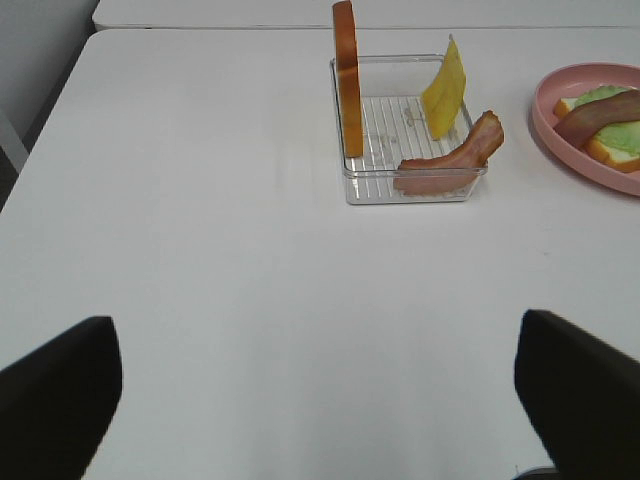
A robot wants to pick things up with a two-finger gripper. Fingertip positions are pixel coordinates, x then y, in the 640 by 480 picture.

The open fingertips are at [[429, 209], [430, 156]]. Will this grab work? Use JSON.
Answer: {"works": true}

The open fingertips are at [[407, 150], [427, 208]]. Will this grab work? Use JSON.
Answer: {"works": true}

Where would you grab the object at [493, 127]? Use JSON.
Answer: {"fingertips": [[415, 152], [430, 211]]}

